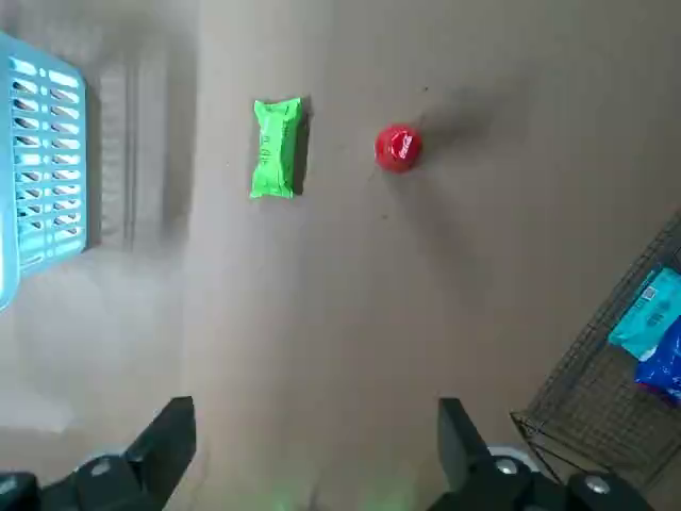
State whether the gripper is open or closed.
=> The gripper is open.
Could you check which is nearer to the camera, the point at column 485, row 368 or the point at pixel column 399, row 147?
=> point at pixel column 399, row 147
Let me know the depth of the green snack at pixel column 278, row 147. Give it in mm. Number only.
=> 508
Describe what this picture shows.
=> Two black gripper fingers reach in from the bottom edge over a beige surface that holds a green packet, a round red object, a light blue plastic basket and a dark wire mesh basket with teal and blue packets in it.
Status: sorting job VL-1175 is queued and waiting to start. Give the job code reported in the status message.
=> The job code is VL-1175.
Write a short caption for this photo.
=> A robot's-eye view of colourful packets and two baskets on a beige surface.
